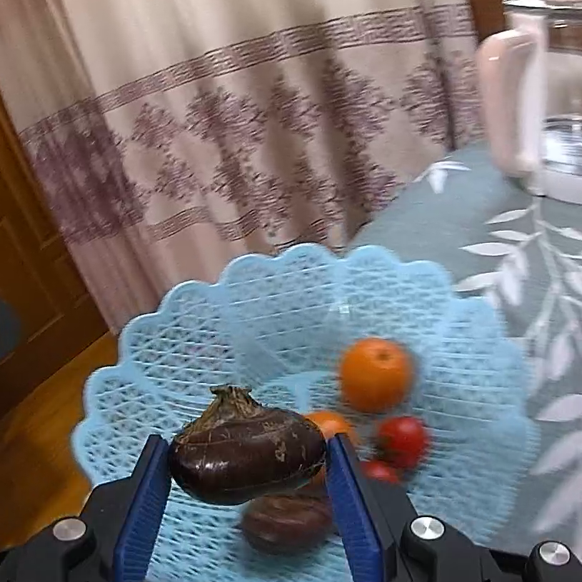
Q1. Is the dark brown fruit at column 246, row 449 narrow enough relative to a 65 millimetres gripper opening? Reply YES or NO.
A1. YES

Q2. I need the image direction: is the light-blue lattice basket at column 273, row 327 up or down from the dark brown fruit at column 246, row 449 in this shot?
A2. up

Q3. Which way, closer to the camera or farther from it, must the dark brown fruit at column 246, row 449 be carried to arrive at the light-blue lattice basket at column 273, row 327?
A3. farther

